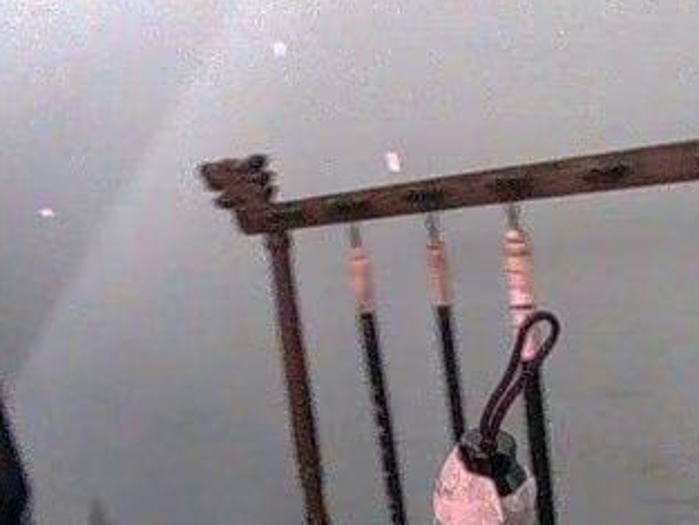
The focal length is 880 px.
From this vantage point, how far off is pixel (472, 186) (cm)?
34.9 centimeters
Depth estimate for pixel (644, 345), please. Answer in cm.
44.4 centimeters
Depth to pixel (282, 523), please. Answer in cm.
68.9 centimeters
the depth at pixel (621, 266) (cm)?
44.6 centimeters
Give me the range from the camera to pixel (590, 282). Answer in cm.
46.0 centimeters
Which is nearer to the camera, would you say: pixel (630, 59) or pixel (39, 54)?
Pixel (630, 59)
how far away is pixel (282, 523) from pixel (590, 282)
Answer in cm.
35.2 centimeters
